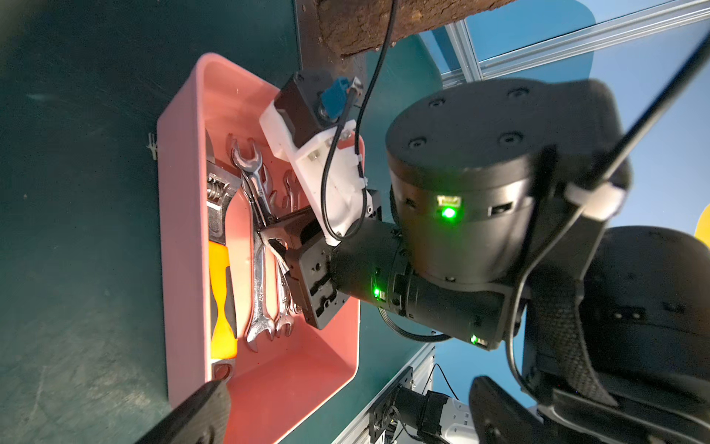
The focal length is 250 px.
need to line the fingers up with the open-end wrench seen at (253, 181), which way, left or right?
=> The answer is left.
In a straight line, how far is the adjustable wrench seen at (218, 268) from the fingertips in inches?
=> About 6.0 inches straight-line.
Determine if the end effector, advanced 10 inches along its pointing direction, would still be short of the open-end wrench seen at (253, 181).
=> no
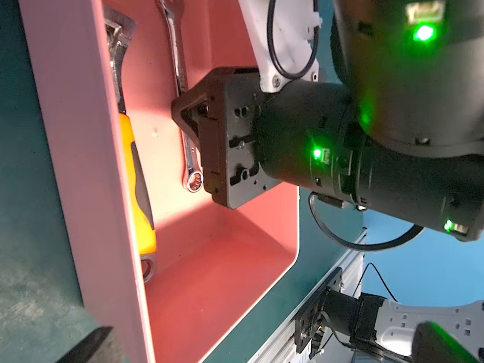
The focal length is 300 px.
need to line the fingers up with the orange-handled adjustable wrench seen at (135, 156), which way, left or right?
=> The answer is left.
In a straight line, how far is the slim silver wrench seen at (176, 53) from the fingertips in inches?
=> About 7.4 inches straight-line.
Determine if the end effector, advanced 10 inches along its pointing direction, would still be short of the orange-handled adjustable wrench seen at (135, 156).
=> no
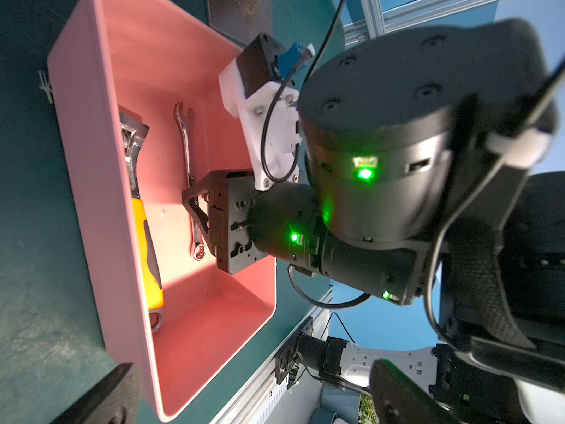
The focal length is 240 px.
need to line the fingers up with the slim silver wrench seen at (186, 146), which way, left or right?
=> The answer is left.
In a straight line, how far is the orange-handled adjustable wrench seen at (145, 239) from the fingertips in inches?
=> About 5.6 inches straight-line.
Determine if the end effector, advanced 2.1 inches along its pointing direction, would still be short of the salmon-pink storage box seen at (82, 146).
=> yes
